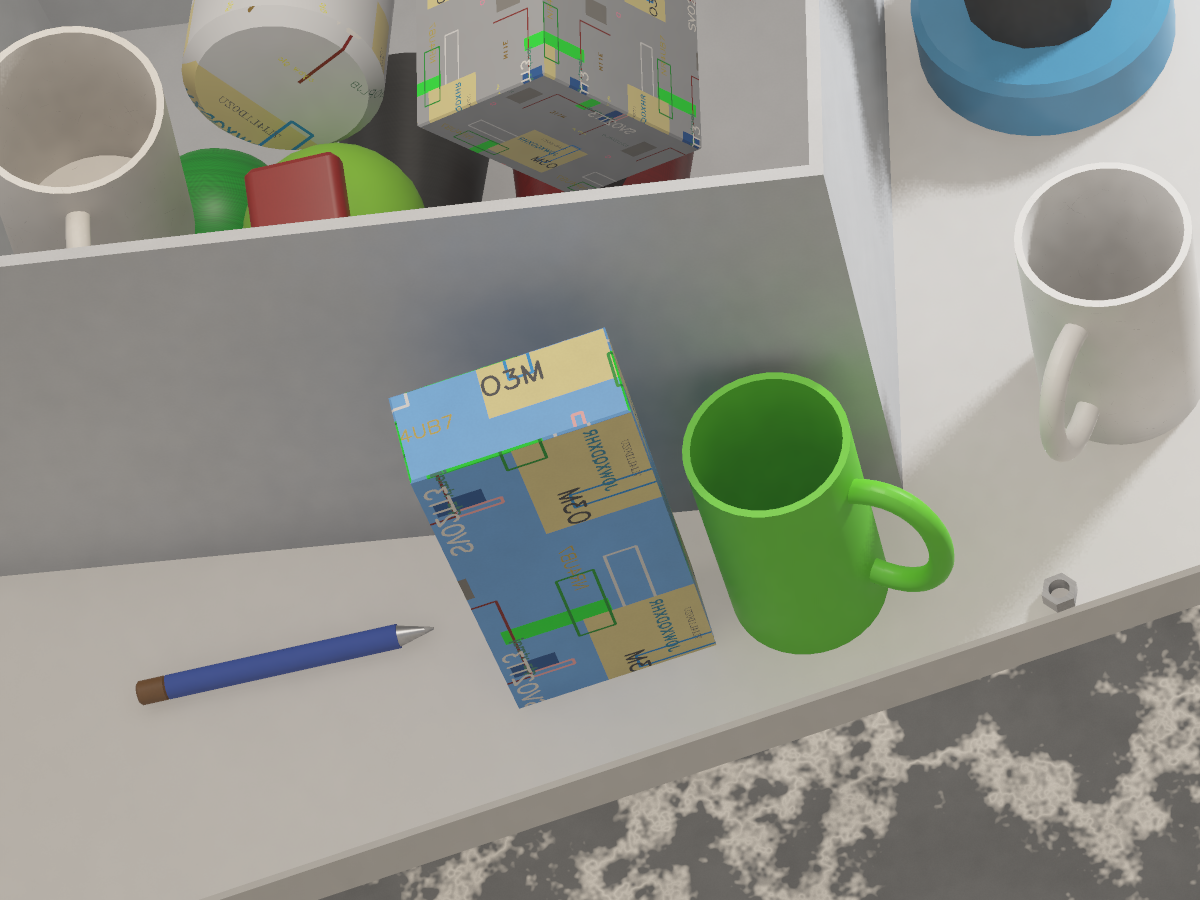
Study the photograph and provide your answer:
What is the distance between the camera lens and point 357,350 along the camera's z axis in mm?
1317

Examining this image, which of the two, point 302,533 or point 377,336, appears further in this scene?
point 302,533

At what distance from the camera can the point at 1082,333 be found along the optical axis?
1.32m

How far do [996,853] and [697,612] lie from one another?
99.7cm

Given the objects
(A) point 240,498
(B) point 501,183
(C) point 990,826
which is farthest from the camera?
(C) point 990,826

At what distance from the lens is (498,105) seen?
4.272ft

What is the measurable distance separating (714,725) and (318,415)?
0.20m

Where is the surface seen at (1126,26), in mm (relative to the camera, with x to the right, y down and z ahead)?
(226, -181, 1457)

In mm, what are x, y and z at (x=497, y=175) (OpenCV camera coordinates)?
(-46, -123, 1526)

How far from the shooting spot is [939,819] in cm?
232.3

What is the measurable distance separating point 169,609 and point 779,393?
11.61 inches

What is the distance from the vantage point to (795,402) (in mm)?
1321

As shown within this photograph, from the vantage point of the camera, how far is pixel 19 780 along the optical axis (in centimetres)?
141.2

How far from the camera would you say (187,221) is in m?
1.43

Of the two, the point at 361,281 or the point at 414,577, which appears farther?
the point at 414,577

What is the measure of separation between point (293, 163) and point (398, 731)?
23.5 centimetres

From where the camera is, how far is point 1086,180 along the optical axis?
134.6cm
